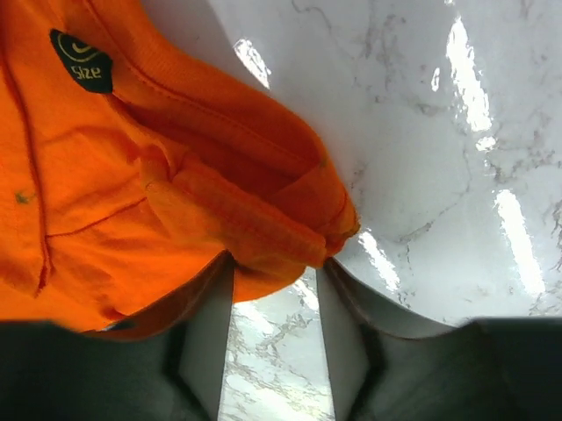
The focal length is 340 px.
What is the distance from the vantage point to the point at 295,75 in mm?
102

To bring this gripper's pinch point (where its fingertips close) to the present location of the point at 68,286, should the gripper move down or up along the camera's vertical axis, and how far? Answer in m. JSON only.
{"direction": "down", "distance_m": 0.021}

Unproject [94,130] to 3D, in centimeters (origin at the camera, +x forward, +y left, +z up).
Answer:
(12.5, 6.8, 3.0)

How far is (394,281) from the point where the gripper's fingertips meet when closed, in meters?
0.054

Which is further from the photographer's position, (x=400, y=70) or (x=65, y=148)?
(x=65, y=148)

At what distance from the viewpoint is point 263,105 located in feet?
0.354

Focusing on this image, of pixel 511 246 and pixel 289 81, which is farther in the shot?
pixel 511 246

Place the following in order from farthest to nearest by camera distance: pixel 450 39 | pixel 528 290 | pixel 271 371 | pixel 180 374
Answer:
pixel 271 371, pixel 528 290, pixel 450 39, pixel 180 374

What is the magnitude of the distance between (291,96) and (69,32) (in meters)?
0.068

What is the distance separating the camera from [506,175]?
10.7cm

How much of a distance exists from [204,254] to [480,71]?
0.123 metres

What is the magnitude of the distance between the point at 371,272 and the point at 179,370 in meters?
0.104

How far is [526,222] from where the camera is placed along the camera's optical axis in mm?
116

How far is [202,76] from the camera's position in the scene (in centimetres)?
10.4

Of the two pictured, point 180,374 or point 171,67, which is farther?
point 171,67

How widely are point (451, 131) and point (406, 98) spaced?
0.017 metres

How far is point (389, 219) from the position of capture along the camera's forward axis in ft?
0.424

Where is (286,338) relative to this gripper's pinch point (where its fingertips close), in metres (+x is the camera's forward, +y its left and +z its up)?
(0.057, -0.006, -0.056)

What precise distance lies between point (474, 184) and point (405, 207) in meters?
0.023

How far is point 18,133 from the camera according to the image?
13.0cm

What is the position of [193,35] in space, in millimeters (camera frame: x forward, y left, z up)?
(101, 25, 52)

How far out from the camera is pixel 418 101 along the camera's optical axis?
99 mm

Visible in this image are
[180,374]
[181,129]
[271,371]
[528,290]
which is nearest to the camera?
[180,374]

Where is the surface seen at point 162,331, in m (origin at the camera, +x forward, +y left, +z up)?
(0.066, 0.022, -0.023)

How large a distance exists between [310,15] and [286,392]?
25.6 cm

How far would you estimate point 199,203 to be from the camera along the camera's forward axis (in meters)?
0.119

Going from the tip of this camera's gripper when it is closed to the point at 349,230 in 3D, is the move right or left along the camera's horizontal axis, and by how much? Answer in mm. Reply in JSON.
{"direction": "right", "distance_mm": 29}
